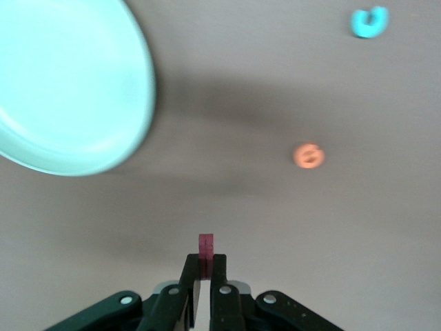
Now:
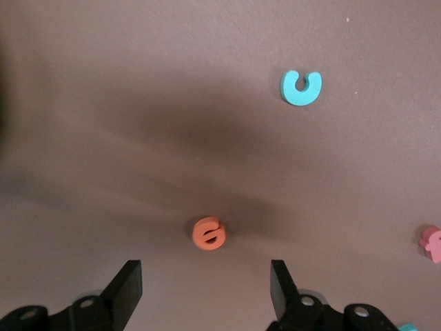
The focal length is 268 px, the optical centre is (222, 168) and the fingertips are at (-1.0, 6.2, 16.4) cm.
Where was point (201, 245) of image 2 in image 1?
[304, 165]
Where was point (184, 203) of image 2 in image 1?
[286, 134]
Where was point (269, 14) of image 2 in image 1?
out of view
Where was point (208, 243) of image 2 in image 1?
[309, 163]
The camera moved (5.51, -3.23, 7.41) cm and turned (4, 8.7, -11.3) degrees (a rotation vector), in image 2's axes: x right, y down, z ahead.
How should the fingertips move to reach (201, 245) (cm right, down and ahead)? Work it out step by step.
Same point in image 1: (304, 165)
Lens distortion: small
Corrected for the turn = (304, 165) rotated by (-4, -8.7, 11.3) degrees = (259, 195)
Shift in x = 259 - 201 = 58 px
Pixels from centre = 259 - 222 = 37 px
Depth = (focal length × move right - pixels from centre × move ahead) / shift = (268 × 5.51 - 37 × 7.41) / 58 = (1476.68 - 274.17) / 58 = 1202.51 / 58 = 20.7 cm
Right of the camera = (x - centre x) × depth / focal length = (201 - 222) × 20.7 / 268 = -1.6 cm
Down from the camera = (y - centre y) × depth / focal length = (245 - 168) × 20.7 / 268 = 5.9 cm
Offset = (right, down, depth) - fingertips = (-1.6, 5.9, 20.7) - (-1.0, 6.2, 16.4) = (-0.6, -0.3, 4.3) cm
Is that point where the fingertips would close? no
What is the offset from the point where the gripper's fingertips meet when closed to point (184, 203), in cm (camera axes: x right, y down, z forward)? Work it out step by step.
Same point in image 1: (286, 134)
Lens distortion: small
Corrected for the turn = (286, 134) rotated by (-4, -8.7, 11.3) degrees = (248, 162)
Shift in x = 248 - 184 = 64 px
Pixels from centre = 248 - 222 = 26 px
Depth = (focal length × move right - pixels from centre × move ahead) / shift = (268 × 5.51 - 26 × 7.41) / 64 = (1476.68 - 192.66) / 64 = 1284.02 / 64 = 20.1 cm
Right of the camera = (x - centre x) × depth / focal length = (184 - 222) × 20.1 / 268 = -2.9 cm
Down from the camera = (y - centre y) × depth / focal length = (203 - 168) × 20.1 / 268 = 2.6 cm
Offset = (right, down, depth) - fingertips = (-2.9, 2.6, 20.1) - (-1.0, 6.2, 16.4) = (-1.9, -3.6, 3.7) cm
Is that point where the fingertips would close? no
